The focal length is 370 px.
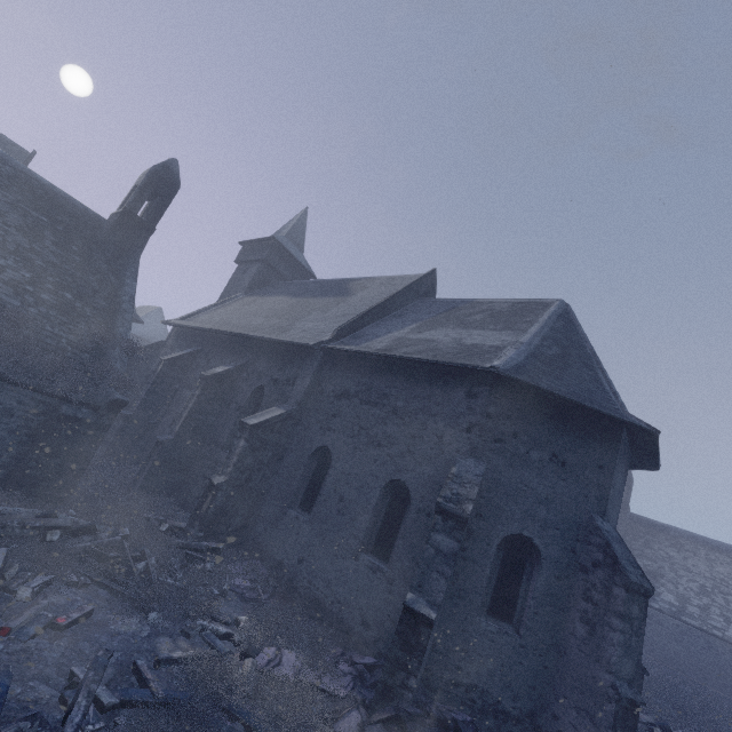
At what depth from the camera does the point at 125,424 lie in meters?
16.1

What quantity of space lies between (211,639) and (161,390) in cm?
1283

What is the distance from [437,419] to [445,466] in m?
1.22

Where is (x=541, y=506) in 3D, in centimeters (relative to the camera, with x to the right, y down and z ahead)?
(399, 318, 831)

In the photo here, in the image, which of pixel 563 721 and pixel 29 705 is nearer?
pixel 29 705

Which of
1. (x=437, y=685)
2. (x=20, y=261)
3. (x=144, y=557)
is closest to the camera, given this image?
(x=437, y=685)

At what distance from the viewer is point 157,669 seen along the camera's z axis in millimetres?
5750

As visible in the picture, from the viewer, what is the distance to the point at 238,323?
17.9 meters

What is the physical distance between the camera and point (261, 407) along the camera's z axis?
1325 cm

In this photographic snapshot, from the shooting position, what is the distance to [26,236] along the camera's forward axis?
37.2ft

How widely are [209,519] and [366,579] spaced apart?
4854 mm

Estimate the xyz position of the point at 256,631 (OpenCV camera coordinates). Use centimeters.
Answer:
(-222, 540, 743)

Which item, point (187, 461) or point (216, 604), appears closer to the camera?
point (216, 604)

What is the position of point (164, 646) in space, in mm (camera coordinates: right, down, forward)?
(-3465, 4819, 6281)

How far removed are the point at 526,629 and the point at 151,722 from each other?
6937mm

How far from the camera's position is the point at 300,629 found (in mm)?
8188

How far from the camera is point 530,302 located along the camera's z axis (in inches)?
519

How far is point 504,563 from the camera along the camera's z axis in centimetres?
809

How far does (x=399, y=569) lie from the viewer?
8.30 metres

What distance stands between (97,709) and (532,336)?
1129 centimetres

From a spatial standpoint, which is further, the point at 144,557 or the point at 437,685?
the point at 144,557

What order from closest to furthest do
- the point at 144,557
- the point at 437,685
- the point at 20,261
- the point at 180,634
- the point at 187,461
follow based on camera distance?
the point at 180,634 → the point at 437,685 → the point at 144,557 → the point at 20,261 → the point at 187,461

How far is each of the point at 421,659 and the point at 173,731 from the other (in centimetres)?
385
